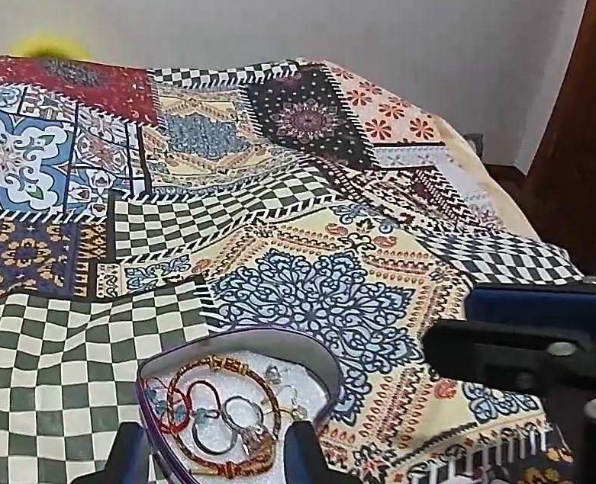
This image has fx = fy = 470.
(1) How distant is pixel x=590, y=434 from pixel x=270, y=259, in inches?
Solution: 10.7 in
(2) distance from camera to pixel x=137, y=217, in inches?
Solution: 16.7 in
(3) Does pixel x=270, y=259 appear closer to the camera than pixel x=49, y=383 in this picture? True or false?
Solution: false
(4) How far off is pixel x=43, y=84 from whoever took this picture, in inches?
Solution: 19.6 in
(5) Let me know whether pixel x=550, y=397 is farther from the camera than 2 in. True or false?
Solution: true
